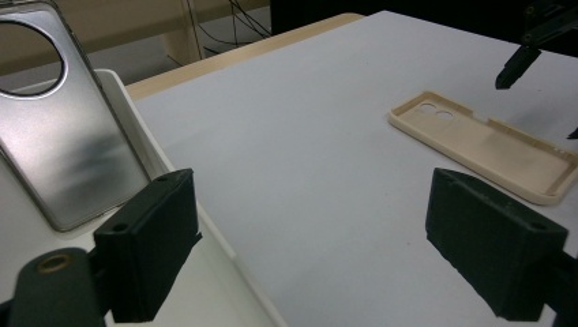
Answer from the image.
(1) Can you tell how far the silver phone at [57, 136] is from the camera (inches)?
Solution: About 8.8 inches.
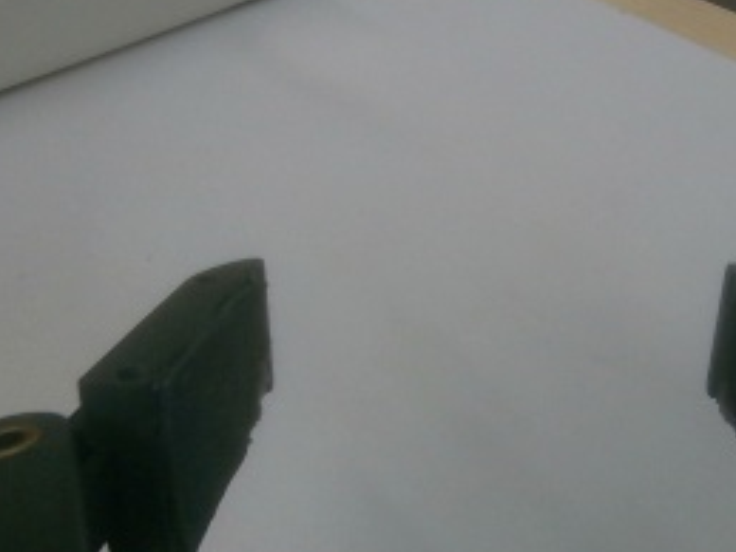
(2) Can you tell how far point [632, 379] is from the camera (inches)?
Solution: About 8.2 inches.
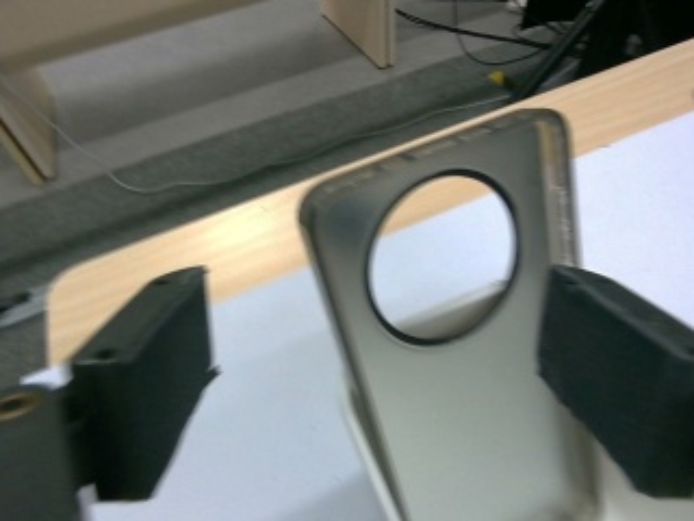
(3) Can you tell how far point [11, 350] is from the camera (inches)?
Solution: About 44.8 inches.
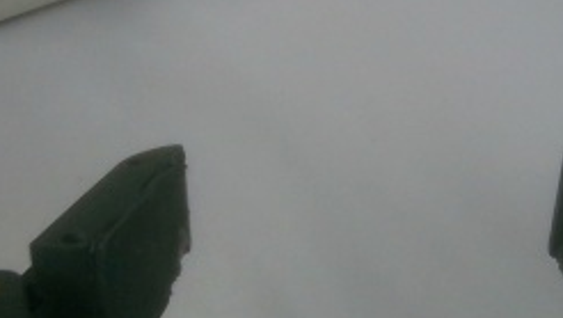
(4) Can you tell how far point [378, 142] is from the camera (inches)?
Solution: About 9.5 inches.
